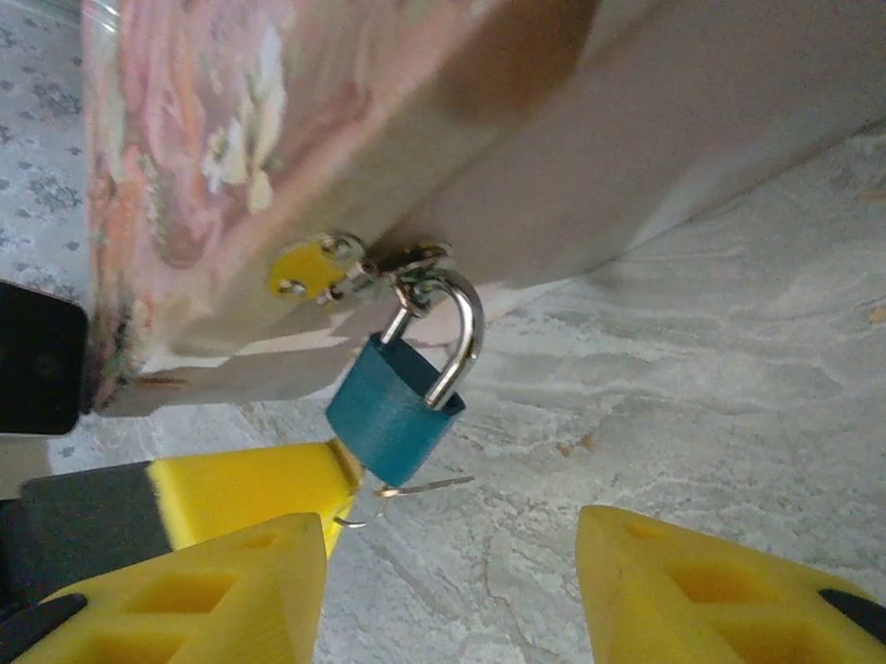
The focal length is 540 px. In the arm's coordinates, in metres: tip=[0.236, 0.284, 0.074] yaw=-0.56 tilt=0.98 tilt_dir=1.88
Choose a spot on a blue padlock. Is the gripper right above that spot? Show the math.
Blue padlock: at (398, 408)
Where the gripper would land: (626, 493)
Error right in the image ≈ -0.014 m
Error up in the image ≈ 0.022 m
Image right, in the arm's axes = (cos(yaw), sin(yaw)) = (cos(-0.56), sin(-0.56)) = (0.847, -0.531)
Image up, in the arm's axes = (-sin(yaw), cos(yaw)) = (0.531, 0.847)
Move = error right × image right + error up × image up = -0.014 × (0.847, -0.531) + 0.022 × (0.531, 0.847) = (0.000, 0.026) m
New position = tip + move = (0.236, 0.284) + (0.000, 0.026) = (0.236, 0.310) m
Distance to move = √(0.000² + 0.026²) = 0.026 m
Lined up (within 0.02 m)? 0.026 ≥ 0.02, so no
